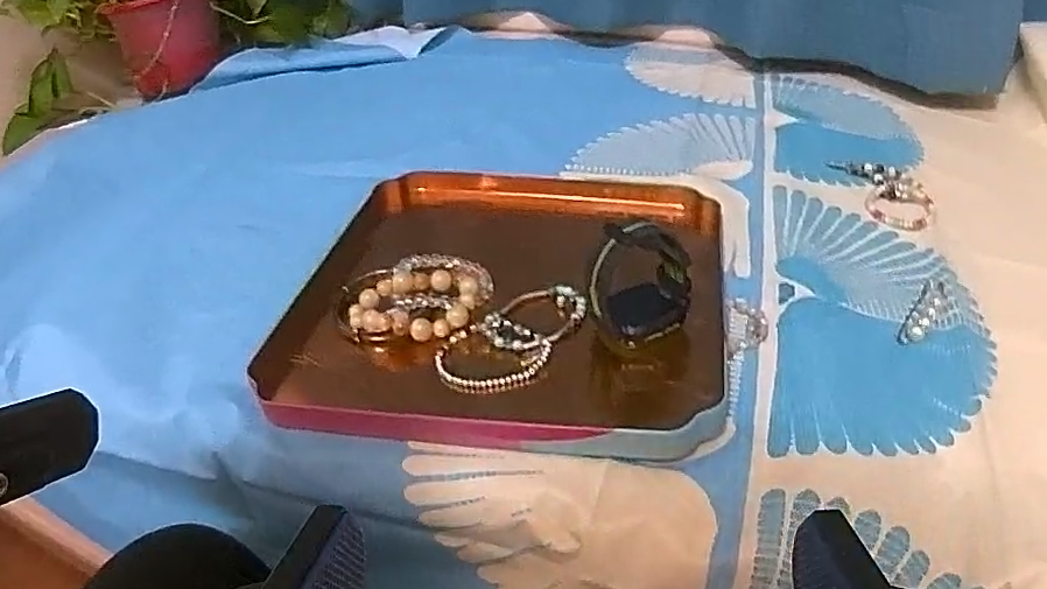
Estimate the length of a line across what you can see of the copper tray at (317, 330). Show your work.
True span ≈ 25.9 cm
Opposite edges: (292, 301), (723, 319)
Span in pixels = √((723 − 292)² + (319 − 301)²) = 431 px
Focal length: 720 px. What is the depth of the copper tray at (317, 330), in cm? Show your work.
Distance = focal length × true span / span in pixels = 720 × 25.9 / 431 = 43.3 cm
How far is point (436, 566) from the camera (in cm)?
34.3
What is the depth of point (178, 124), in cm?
64.4
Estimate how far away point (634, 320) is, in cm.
39.0
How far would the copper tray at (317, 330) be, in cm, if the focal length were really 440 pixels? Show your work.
Distance = focal length × true span / span in pixels = 440 × 25.9 / 431 = 26.4 cm
